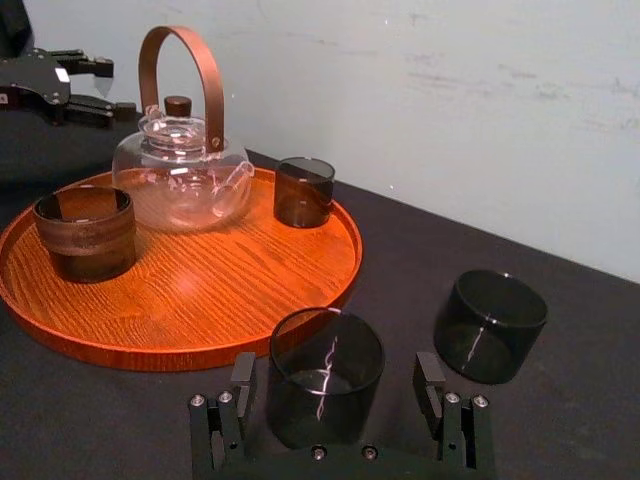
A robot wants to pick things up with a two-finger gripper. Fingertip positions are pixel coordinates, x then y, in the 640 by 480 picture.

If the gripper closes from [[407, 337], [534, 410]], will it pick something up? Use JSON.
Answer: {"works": false, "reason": "misses"}

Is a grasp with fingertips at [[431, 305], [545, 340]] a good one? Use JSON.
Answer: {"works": true}

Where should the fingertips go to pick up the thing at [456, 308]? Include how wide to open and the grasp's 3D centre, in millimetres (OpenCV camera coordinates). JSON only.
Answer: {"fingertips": [[433, 300], [547, 352]], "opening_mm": 87, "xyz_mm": [125, 59, 296]}

